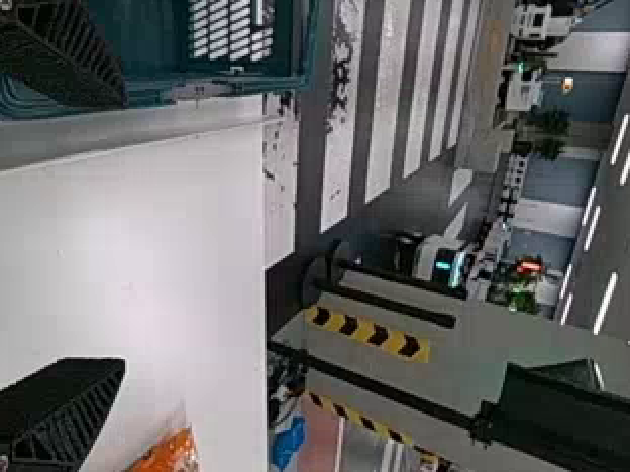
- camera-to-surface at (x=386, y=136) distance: 11ft
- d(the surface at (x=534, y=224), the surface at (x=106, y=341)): 50ft
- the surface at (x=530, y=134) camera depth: 44ft
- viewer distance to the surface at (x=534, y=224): 46ft
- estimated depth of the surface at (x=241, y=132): 2ft
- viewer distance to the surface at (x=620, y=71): 40ft
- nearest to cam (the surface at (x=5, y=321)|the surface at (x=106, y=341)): the surface at (x=5, y=321)
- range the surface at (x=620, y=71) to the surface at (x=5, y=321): 50ft
